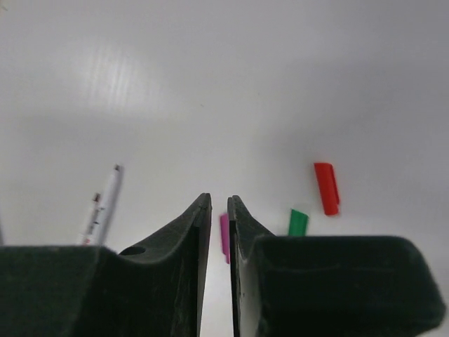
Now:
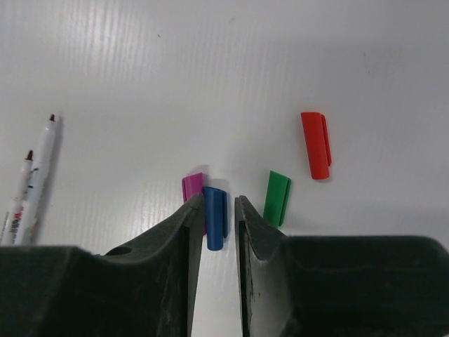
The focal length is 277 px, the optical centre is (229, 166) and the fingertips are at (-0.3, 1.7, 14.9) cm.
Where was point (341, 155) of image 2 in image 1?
[349, 196]
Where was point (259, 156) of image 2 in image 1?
[281, 197]
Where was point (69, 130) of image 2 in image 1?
[129, 177]
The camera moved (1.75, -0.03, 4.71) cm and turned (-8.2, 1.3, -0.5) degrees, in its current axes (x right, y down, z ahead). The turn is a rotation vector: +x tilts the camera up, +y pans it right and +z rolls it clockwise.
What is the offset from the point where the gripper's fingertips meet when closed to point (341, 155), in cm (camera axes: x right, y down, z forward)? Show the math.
Same point in image 1: (349, 196)
Lens distortion: small
Without the rotation = (349, 196) rotated by (8.2, -1.3, 0.5) degrees = (341, 157)
Disparity in y = 157 - 155 = 2 px, too small to triangulate
Estimated depth ≈ 17.3 cm
Right of the camera = (x - centre x) * depth / focal length = (341 - 229) * 17.3 / 277 = 7.0 cm
Down from the camera = (y - centre y) * depth / focal length = (155 - 166) * 17.3 / 277 = -0.7 cm
From the fingertips = (right, down, depth) - fingertips = (7.0, -0.7, 17.3) - (-0.3, 1.7, 14.9) = (7.3, -2.4, 2.4) cm
Would closing now pinch that exact spot? no
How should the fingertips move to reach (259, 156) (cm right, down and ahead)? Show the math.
Same point in image 1: (281, 197)
Lens distortion: small
Without the rotation = (281, 197) rotated by (8.2, -1.3, 0.5) degrees = (274, 158)
Disparity in x = 274 - 259 = 15 px
Pixels from centre = 274 - 229 = 45 px
Depth = (focal length * move right - pixels from centre * move ahead) / disparity = (277 * 1.75 - 45 * 4.71) / 15 = (484.75 - 211.95) / 15 = 272.8 / 15 = 18.2 cm
Right of the camera = (x - centre x) * depth / focal length = (259 - 229) * 18.2 / 277 = 2.0 cm
Down from the camera = (y - centre y) * depth / focal length = (156 - 166) * 18.2 / 277 = -0.7 cm
From the fingertips = (right, down, depth) - fingertips = (2.0, -0.7, 18.2) - (-0.3, 1.7, 14.9) = (2.3, -2.4, 3.3) cm
Would closing now pinch that exact spot? no
